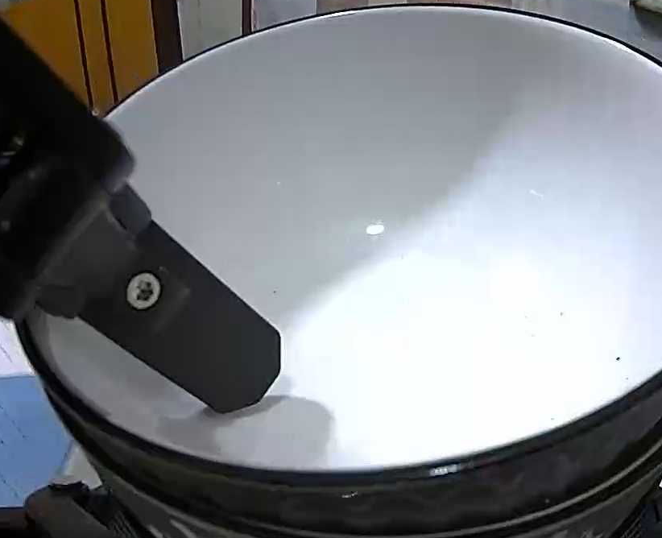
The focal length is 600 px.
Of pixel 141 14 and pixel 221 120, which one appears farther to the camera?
pixel 141 14

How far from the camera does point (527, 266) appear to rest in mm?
136

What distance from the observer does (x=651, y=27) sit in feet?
3.261

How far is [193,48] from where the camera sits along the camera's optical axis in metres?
1.938

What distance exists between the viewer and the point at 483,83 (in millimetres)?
135

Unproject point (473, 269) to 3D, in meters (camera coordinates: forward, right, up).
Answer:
(0.144, 0.035, 0.000)

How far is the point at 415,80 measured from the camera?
143mm

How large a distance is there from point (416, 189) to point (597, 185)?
47mm

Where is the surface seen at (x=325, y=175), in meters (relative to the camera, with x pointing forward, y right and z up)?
(0.151, -0.001, 0.024)

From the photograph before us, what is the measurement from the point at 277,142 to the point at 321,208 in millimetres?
20

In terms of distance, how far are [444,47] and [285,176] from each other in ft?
0.166

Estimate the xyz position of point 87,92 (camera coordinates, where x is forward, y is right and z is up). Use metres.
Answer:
(0.669, -0.298, 0.218)

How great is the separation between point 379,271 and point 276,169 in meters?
0.037

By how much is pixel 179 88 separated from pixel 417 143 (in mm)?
61

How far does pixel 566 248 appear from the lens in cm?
12.8

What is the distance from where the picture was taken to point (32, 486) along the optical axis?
0.229 metres

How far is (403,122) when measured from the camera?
0.146m

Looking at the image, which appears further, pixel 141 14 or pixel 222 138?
pixel 141 14

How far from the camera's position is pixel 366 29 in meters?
0.141
